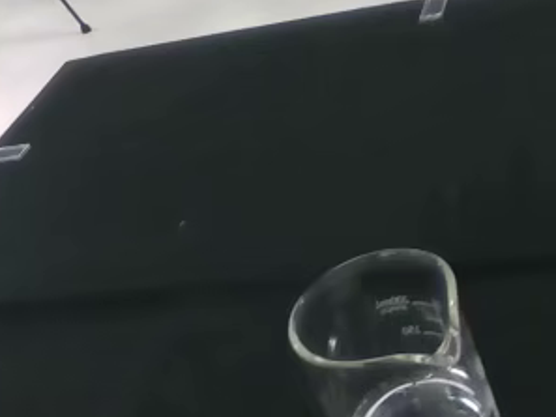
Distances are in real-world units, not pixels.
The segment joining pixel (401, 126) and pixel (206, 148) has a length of 14.6 centimeters.
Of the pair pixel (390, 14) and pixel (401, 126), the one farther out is pixel (390, 14).
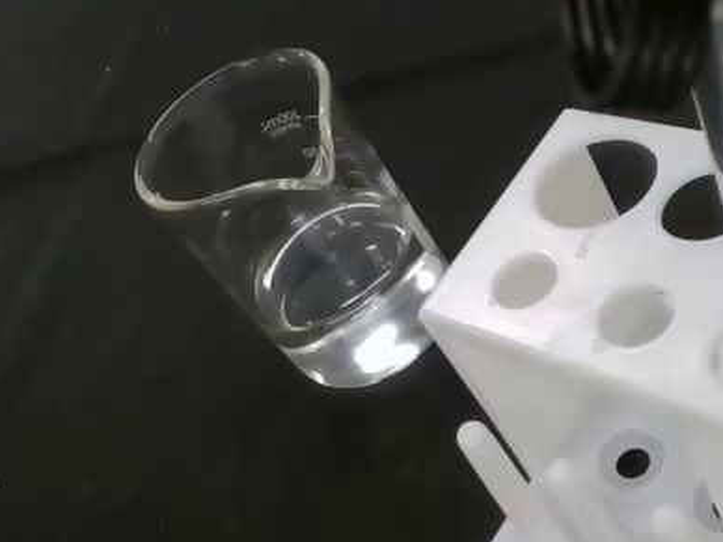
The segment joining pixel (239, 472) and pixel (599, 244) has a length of 18.0 centimeters.
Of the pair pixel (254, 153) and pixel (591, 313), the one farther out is pixel (254, 153).
